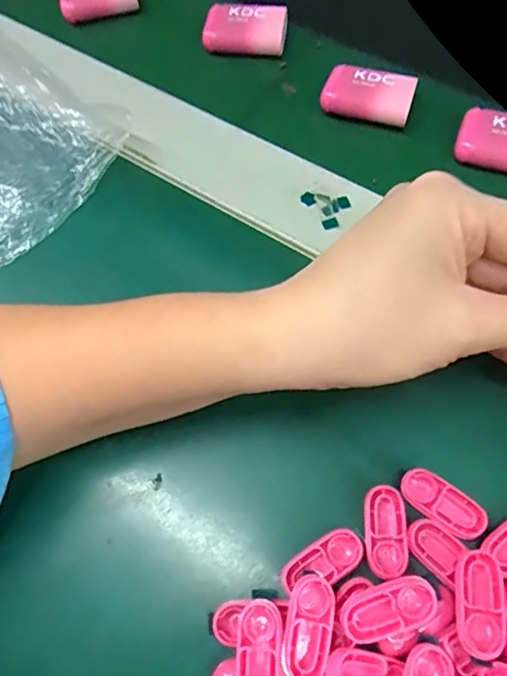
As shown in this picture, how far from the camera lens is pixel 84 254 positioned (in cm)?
28.2

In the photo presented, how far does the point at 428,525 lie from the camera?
0.21 metres

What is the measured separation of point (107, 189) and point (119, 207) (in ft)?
0.04

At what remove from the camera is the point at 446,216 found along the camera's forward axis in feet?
0.56

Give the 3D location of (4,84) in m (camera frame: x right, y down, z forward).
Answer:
(-0.125, -0.128, 0.266)

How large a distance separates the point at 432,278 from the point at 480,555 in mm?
107

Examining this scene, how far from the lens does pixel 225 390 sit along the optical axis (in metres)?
0.19

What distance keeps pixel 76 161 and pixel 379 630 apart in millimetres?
269

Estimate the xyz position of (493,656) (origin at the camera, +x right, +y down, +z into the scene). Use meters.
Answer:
(0.081, 0.107, 0.180)

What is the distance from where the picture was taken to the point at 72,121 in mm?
262

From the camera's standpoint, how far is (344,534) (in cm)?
21.0

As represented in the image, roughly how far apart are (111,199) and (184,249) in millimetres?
50

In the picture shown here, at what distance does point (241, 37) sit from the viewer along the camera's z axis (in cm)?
32.4

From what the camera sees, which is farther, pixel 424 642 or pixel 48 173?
pixel 48 173

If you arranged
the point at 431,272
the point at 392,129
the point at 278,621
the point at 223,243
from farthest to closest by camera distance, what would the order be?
the point at 392,129, the point at 223,243, the point at 278,621, the point at 431,272

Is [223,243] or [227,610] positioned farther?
[223,243]

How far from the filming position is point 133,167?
289mm

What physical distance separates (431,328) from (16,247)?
219 mm

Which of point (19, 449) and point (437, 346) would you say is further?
point (19, 449)

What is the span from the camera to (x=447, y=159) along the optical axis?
295mm

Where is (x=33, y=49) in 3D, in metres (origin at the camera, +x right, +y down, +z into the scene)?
(-0.121, -0.160, 0.292)

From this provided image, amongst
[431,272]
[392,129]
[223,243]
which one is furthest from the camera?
[392,129]

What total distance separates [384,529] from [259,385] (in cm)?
8.2
